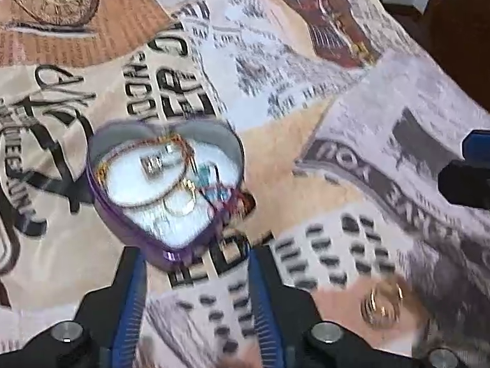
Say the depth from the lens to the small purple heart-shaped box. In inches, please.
11 inches
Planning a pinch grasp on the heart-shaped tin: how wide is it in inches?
3 inches
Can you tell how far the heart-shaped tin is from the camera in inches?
10 inches
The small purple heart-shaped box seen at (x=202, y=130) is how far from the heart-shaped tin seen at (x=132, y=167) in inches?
2 inches
